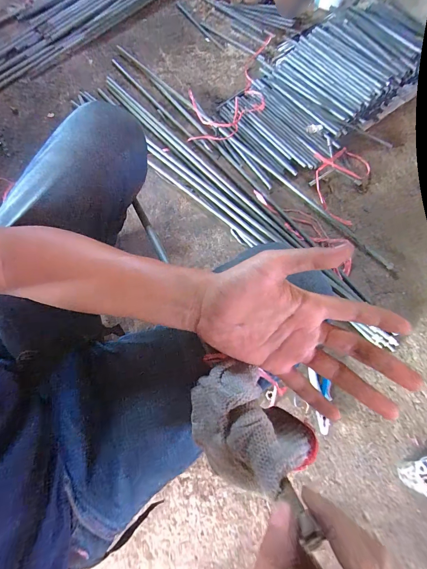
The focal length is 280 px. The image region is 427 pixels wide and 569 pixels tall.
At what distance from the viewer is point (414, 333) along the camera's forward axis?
737mm

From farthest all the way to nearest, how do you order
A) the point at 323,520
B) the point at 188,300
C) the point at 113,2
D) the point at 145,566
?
the point at 113,2 → the point at 145,566 → the point at 188,300 → the point at 323,520

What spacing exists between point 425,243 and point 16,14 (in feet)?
5.541

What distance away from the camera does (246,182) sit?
828 mm

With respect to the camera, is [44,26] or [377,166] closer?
[377,166]

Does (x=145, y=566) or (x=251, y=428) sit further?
(x=145, y=566)

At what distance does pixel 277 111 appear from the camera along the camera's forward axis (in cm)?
86.6

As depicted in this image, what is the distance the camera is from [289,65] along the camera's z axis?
890mm

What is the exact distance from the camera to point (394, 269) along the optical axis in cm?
74.8

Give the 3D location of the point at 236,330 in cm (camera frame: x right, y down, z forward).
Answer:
(1.9, 3.7, 23.6)

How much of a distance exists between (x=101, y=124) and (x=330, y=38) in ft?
3.110

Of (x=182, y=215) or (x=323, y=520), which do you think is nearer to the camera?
(x=323, y=520)

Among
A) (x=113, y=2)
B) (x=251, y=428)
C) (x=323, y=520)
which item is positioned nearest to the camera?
(x=323, y=520)

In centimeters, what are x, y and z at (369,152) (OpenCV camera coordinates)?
(49.8, -42.5, 86.1)

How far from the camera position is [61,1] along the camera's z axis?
963 millimetres

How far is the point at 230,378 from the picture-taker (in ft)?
0.784

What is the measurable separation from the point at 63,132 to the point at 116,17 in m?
1.055

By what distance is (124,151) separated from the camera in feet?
1.169

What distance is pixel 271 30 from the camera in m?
0.985

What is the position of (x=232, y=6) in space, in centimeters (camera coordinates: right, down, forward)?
(7.4, -110.1, 101.0)

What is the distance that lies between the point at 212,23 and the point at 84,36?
48.7cm

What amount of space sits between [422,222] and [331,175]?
287mm

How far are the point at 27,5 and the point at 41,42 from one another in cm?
20.5
